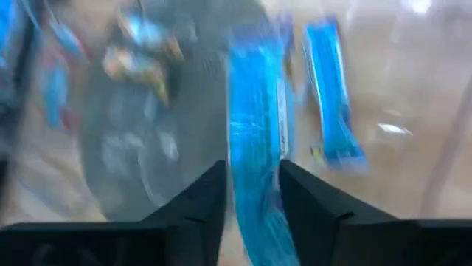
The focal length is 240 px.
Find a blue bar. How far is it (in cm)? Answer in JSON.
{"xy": [332, 103], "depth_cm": 19.0}
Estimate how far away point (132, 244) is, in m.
0.035
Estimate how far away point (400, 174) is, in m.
0.186
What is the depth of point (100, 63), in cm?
42.0
